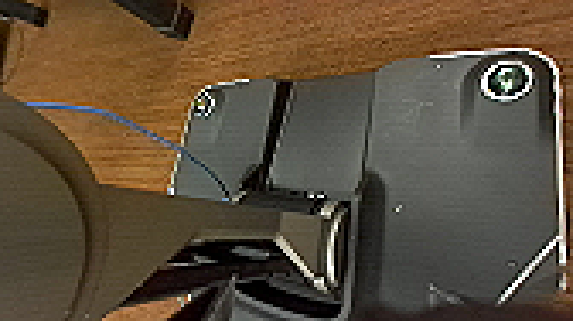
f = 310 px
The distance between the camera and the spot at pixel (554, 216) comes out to 35.3 cm.
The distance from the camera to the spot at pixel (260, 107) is 60.9 cm.
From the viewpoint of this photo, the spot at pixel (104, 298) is 16.2 cm away.
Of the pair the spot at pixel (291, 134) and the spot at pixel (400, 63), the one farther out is the spot at pixel (291, 134).
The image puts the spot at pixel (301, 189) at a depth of 54.6 cm.
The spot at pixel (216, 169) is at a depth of 61.7 cm.
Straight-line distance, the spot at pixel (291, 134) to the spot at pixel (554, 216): 40.1 cm.
